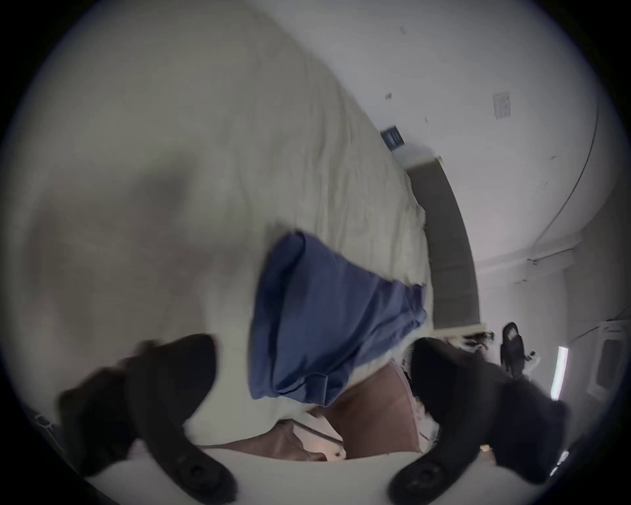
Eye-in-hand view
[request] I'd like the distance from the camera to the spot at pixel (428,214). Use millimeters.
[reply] approx. 997 mm
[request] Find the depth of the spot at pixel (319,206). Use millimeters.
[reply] approx. 232 mm
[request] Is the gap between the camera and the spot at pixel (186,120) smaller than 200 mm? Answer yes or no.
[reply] yes
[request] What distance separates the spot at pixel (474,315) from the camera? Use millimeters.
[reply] approx. 685 mm
